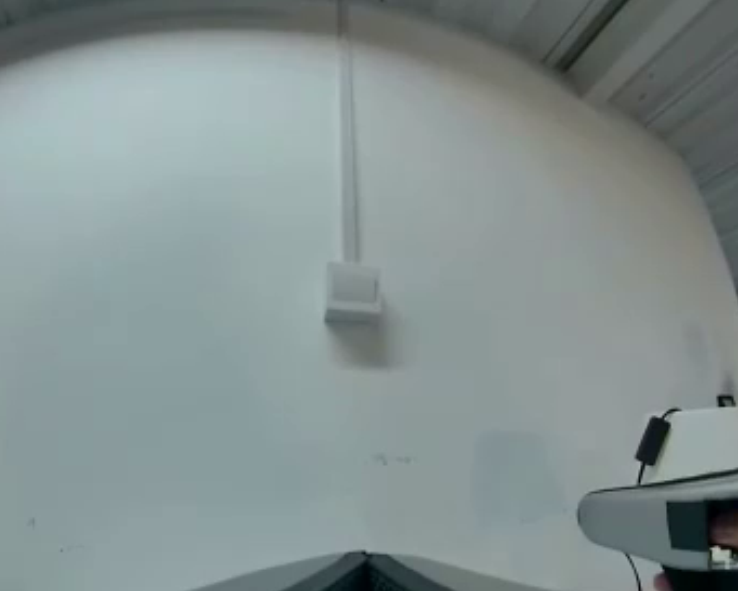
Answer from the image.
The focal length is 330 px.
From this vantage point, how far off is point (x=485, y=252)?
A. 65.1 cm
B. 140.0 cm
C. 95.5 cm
A
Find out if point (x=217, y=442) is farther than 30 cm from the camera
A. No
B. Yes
B
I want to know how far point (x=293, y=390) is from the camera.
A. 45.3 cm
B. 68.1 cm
A
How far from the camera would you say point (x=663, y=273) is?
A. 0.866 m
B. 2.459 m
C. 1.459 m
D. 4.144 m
A
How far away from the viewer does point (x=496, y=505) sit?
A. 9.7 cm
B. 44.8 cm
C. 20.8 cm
B
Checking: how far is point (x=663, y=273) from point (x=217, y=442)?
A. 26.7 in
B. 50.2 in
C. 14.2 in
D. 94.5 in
B
